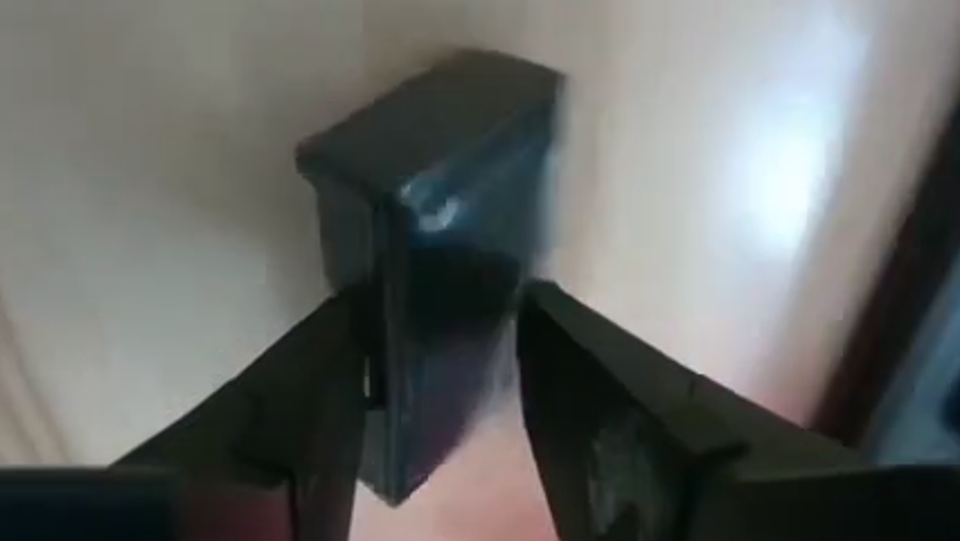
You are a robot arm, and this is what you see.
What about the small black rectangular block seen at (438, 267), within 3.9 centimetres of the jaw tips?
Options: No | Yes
Yes
